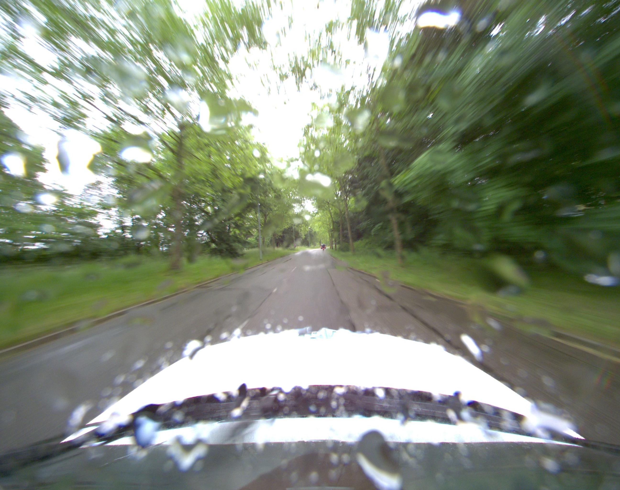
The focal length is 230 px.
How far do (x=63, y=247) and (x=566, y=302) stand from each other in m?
35.5

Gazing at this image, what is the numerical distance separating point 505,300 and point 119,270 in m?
13.9

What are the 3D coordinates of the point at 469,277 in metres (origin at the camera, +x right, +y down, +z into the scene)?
(4.74, 1.02, 7.09)

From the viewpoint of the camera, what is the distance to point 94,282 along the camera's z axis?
867 centimetres

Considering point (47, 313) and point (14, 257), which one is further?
point (14, 257)

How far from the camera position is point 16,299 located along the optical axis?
20.9 feet

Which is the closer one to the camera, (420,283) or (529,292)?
(529,292)

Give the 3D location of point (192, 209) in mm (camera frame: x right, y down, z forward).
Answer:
(-10394, -2855, 19728)

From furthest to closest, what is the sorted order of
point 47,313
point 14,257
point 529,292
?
point 14,257 → point 47,313 → point 529,292

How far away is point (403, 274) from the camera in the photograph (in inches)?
354

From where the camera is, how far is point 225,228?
68.4ft

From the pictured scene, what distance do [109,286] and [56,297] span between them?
1.69m

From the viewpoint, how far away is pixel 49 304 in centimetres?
628

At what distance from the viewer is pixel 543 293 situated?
492cm

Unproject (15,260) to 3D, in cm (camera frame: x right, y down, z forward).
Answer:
(-2471, 141, 1919)

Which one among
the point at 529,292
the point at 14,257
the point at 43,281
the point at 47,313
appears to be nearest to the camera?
the point at 529,292

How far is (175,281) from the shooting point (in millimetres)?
10400

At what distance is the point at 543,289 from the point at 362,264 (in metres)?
8.63

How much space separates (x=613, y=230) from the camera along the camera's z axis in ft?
11.5

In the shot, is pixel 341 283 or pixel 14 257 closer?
pixel 341 283

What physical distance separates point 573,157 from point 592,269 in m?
2.82

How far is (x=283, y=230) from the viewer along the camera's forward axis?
61.3 meters

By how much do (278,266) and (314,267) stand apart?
141 inches
